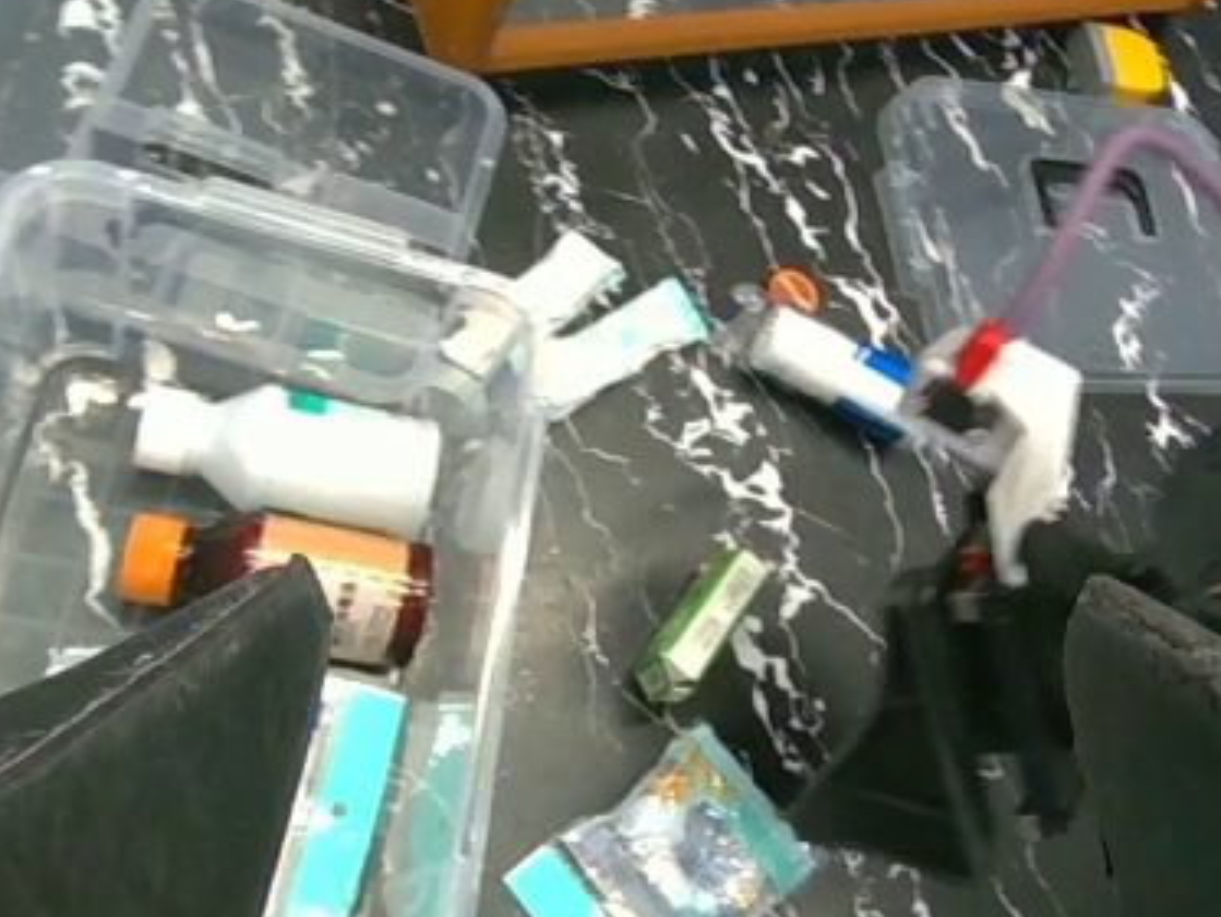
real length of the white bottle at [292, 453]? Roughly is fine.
10 centimetres
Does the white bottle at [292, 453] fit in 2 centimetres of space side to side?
no
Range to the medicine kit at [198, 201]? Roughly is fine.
37 centimetres
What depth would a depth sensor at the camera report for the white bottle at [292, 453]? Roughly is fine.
44 centimetres
